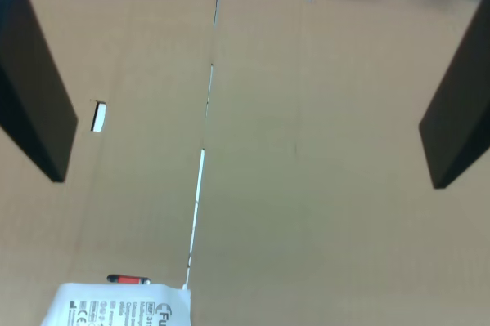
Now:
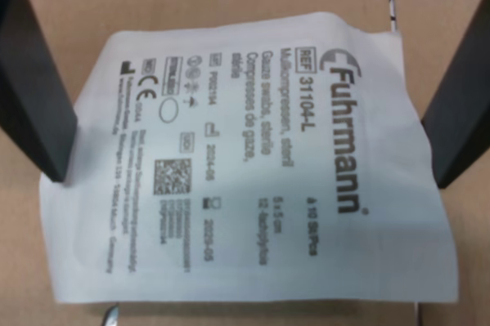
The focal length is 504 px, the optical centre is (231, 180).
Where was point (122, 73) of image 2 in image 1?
[70, 307]
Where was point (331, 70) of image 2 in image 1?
[159, 313]
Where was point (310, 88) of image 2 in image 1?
[150, 322]
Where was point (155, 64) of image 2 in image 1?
[86, 304]
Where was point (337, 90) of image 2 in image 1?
[161, 323]
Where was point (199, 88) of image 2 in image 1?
[105, 319]
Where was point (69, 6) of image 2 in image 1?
[45, 243]
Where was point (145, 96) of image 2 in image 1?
[80, 320]
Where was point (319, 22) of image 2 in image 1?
[159, 288]
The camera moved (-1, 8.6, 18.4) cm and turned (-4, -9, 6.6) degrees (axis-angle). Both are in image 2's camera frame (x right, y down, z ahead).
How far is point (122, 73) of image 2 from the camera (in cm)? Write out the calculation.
In image 1: (70, 307)
Lens distortion: small
With the camera's turn undone = (70, 307) rotated by (4, 9, -6.6) degrees = (168, 279)
Parallax in y = 279 − 73 = 206 px
Pixels from centre = 279 − 180 = 99 px
Depth = (focal length × move down − pixels from centre × move ahead) ÷ parallax = (504 × 8.6 − 99 × 18.4) ÷ 206 = (4334.4 − 1821.6) ÷ 206 = 2512.8 ÷ 206 = 12.2 cm
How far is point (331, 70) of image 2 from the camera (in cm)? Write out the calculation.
In image 1: (159, 313)
Lens distortion: small
With the camera's turn undone = (159, 313) rotated by (4, 9, -6.6) degrees = (252, 278)
Parallax in y = 278 − 70 = 208 px
Pixels from centre = 278 − 180 = 98 px
Depth = (focal length × move down − pixels from centre × move ahead) ÷ parallax = (504 × 8.6 − 98 × 18.4) ÷ 208 = (4334.4 − 1803.2) ÷ 208 = 2531.2 ÷ 208 = 12.2 cm
